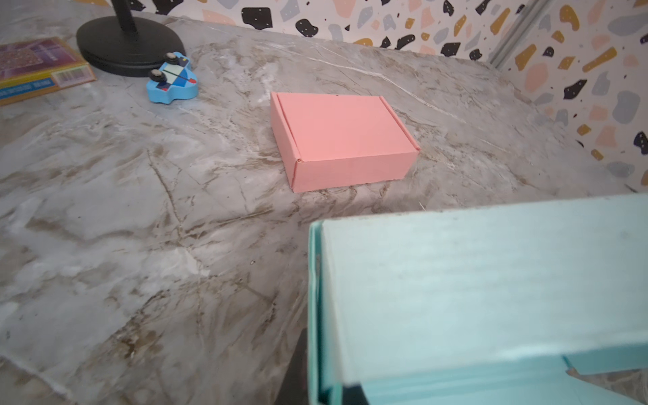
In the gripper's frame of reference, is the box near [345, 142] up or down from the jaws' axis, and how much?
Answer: Go 4 cm up.
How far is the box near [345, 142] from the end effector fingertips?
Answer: Looks like 19 cm.
